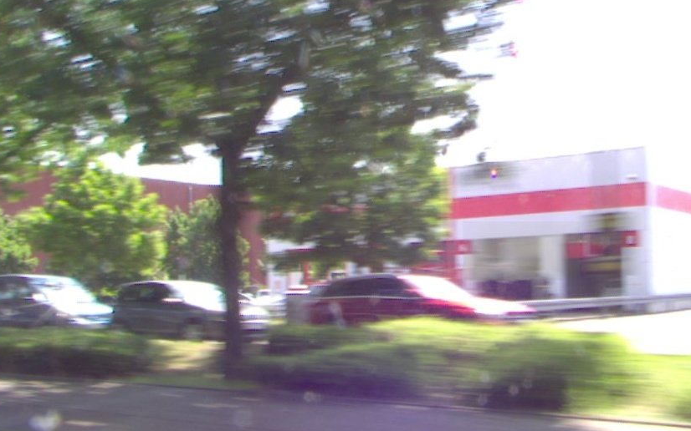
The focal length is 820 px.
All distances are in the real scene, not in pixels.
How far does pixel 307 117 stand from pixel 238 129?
6.28 feet

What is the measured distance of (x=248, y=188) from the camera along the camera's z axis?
13.3 m

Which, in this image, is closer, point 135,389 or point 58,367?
point 135,389

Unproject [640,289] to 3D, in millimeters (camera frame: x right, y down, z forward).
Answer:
(12859, 3044, 34405)

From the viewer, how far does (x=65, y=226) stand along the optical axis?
35.5m

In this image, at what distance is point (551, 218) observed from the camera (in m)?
37.4

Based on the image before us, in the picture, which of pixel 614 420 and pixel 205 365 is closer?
pixel 614 420

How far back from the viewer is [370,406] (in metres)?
9.48

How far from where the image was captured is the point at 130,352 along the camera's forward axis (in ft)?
45.0

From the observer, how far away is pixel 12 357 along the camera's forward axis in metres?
14.9

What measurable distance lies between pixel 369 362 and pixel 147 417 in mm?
2654

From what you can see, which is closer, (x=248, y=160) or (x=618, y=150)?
(x=248, y=160)

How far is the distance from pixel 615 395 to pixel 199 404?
5038mm

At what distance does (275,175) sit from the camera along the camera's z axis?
13835 millimetres

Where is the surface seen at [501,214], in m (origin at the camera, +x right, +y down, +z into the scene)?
(7.58, -0.09, 39.14)

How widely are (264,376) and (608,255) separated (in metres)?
5.03

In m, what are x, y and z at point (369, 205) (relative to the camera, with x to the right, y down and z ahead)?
(0.84, -0.31, 26.65)

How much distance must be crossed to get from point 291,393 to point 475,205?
30517 mm

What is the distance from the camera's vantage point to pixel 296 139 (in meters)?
12.8

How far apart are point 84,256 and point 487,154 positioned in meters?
27.5

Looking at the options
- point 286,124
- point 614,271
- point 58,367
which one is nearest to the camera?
point 614,271

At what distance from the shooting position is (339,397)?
10016 mm

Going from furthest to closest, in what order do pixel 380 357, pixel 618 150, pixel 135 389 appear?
pixel 618 150, pixel 135 389, pixel 380 357
